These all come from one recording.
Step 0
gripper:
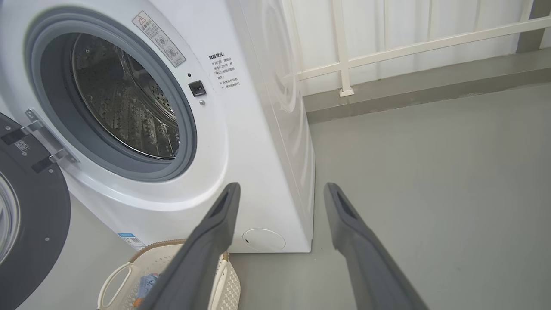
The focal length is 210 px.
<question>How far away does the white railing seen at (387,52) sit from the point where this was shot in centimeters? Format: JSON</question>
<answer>{"estimate_cm": 92.3}</answer>
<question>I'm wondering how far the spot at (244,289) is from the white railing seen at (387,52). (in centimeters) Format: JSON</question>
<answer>{"estimate_cm": 105.0}</answer>
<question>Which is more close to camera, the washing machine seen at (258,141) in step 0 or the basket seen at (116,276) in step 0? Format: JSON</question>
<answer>{"estimate": "washing machine"}</answer>
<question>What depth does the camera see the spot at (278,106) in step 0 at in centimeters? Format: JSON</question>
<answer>{"estimate_cm": 38.5}</answer>
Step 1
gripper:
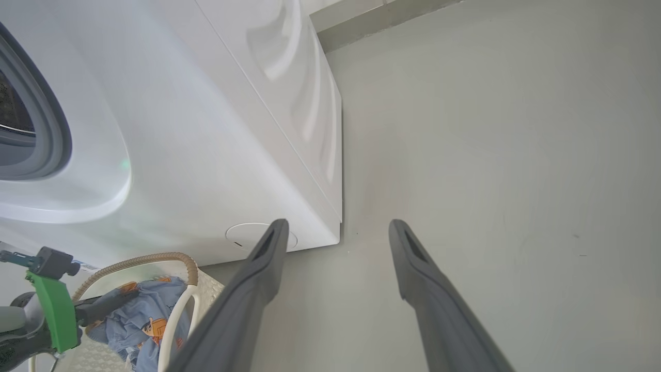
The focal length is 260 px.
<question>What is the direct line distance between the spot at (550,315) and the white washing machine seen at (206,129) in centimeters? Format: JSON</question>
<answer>{"estimate_cm": 40.0}</answer>
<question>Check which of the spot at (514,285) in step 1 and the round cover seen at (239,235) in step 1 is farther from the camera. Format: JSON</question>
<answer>{"estimate": "round cover seen at (239,235) in step 1"}</answer>
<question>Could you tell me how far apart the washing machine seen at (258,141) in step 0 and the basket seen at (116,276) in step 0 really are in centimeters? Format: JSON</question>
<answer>{"estimate_cm": 48.0}</answer>
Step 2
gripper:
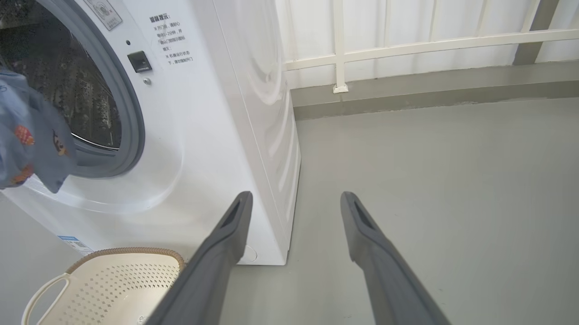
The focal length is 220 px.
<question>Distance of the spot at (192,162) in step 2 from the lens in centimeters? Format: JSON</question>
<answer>{"estimate_cm": 31.9}</answer>
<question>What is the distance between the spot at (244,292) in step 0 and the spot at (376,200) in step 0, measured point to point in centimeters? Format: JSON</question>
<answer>{"estimate_cm": 42.6}</answer>
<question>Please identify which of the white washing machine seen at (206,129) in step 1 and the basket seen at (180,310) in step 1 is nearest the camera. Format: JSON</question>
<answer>{"estimate": "white washing machine"}</answer>
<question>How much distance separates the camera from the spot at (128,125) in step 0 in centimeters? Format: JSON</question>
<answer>{"estimate_cm": 54.2}</answer>
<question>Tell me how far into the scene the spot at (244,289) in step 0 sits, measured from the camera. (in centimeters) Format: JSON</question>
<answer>{"estimate_cm": 50.8}</answer>
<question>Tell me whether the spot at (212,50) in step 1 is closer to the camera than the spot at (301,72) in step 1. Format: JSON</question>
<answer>{"estimate": true}</answer>
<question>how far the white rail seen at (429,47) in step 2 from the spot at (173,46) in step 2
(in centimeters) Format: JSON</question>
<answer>{"estimate_cm": 101.0}</answer>
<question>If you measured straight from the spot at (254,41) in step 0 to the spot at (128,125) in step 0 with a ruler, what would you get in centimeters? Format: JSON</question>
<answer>{"estimate_cm": 43.5}</answer>
